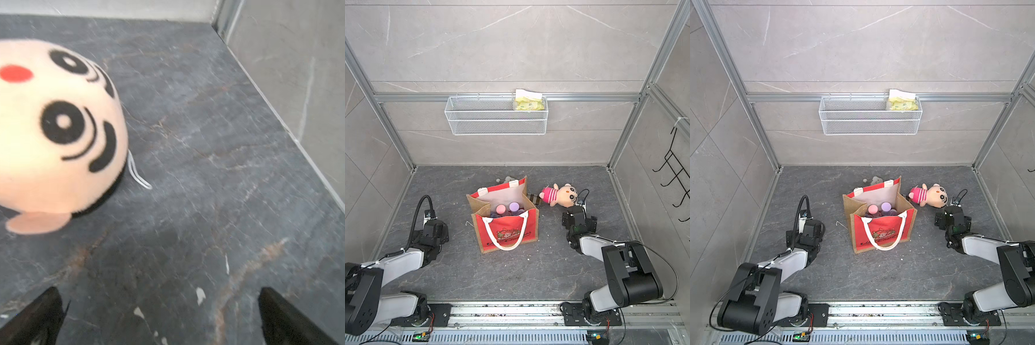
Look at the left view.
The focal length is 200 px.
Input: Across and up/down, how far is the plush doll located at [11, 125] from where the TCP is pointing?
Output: 7.4 centimetres to the left, then 6.7 centimetres up.
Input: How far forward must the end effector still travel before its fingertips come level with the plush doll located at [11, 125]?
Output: Around 3.4 centimetres.
